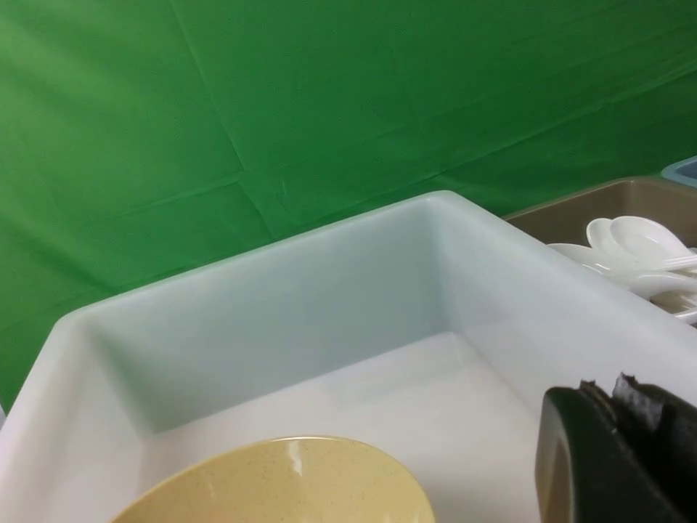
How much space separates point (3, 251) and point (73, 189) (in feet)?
0.298

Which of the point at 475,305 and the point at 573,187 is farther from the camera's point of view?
the point at 573,187

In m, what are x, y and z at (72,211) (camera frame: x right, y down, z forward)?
(-0.262, -0.048, 0.628)

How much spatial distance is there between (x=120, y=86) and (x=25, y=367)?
300 millimetres

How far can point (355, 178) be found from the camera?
67.1 centimetres

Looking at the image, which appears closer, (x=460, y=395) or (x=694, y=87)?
(x=460, y=395)

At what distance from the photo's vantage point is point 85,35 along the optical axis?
0.577 metres

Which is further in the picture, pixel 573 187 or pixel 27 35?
pixel 573 187

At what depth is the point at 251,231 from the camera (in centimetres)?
67.0

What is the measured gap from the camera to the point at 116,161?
62.0 centimetres

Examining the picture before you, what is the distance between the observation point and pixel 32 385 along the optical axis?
1.605 feet

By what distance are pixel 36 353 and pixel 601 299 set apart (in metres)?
0.545

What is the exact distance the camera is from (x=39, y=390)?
0.477 metres

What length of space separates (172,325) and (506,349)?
30.8 cm

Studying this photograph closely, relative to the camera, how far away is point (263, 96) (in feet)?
2.048

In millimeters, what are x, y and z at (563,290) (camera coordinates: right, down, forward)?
(138, 19, 422)

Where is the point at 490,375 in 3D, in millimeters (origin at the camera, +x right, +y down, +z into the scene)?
(128, 103, 591)

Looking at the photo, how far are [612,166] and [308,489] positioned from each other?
0.503 metres

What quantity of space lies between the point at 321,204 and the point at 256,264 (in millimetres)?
103

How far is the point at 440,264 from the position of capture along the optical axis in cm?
65.0

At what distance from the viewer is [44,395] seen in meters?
0.476
